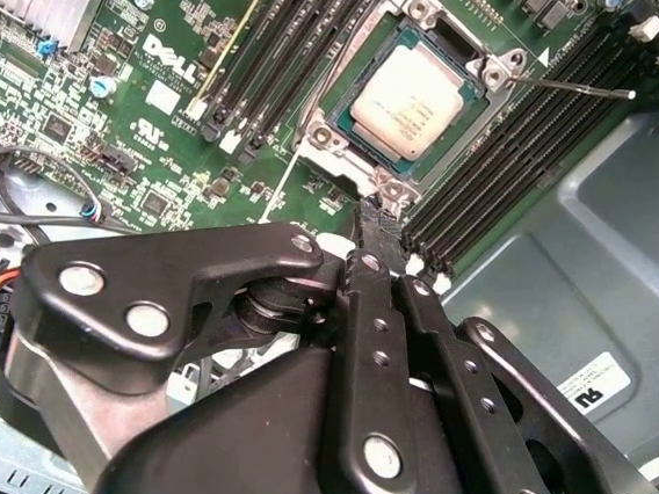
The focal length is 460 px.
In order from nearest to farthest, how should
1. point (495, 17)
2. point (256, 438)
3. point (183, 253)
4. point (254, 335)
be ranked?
1. point (256, 438)
2. point (183, 253)
3. point (254, 335)
4. point (495, 17)

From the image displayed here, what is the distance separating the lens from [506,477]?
2.67 inches

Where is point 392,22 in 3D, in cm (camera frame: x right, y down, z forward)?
(2.8, -10.0, 20.5)

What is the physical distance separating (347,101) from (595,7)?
11.6cm

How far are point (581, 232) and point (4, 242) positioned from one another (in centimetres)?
31.6

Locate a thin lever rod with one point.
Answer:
[580,88]

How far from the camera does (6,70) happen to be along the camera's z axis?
0.217 meters

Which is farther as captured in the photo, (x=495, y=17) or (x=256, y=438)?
(x=495, y=17)

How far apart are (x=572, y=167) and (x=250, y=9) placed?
17.7cm

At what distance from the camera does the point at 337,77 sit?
0.710 feet

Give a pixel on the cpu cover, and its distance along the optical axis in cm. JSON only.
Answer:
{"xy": [408, 102], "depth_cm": 21.4}

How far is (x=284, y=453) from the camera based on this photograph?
64 mm

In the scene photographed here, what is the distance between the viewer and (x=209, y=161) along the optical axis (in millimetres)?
238

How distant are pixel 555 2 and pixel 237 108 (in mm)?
148

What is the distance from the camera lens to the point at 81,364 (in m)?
0.066

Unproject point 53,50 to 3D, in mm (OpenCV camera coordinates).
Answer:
(-126, -90, 211)

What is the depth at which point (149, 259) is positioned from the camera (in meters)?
0.082

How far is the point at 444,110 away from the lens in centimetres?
21.6

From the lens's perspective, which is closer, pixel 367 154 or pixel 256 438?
pixel 256 438
